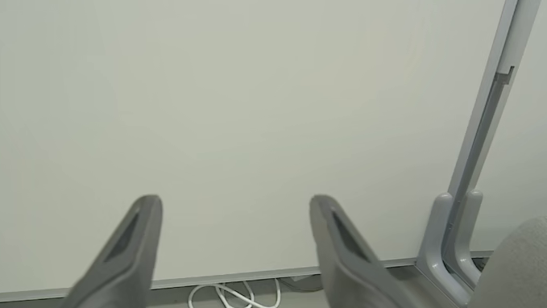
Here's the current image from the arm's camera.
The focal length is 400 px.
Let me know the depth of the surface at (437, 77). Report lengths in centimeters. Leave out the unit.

73.1

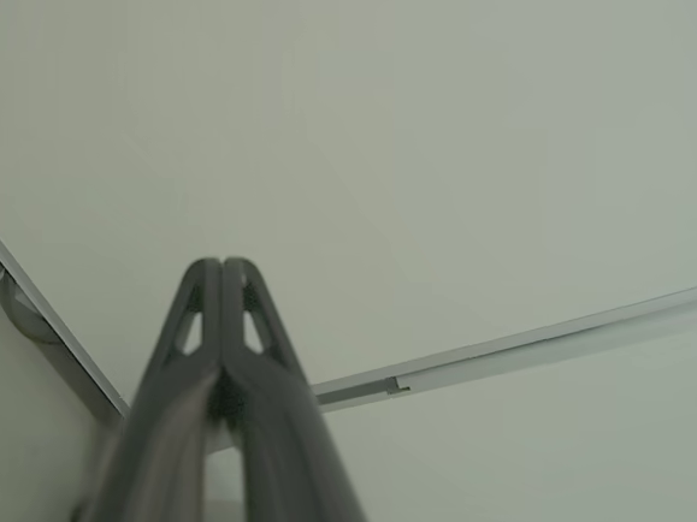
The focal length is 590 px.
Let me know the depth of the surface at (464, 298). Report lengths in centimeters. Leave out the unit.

84.1

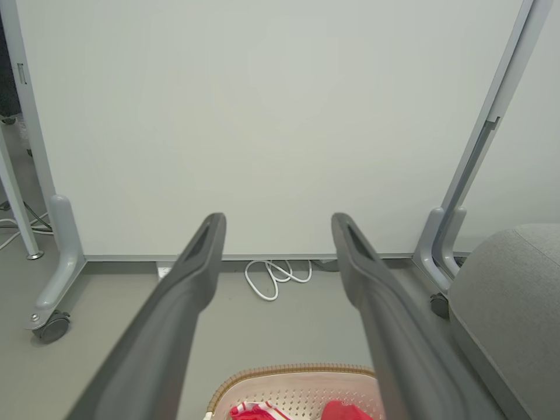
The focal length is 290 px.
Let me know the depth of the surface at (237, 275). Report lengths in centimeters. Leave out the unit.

82.7

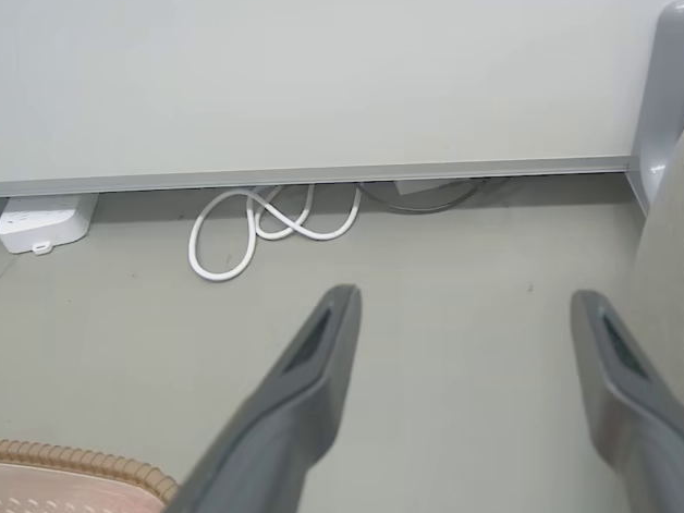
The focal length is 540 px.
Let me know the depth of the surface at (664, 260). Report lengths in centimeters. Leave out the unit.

25.9

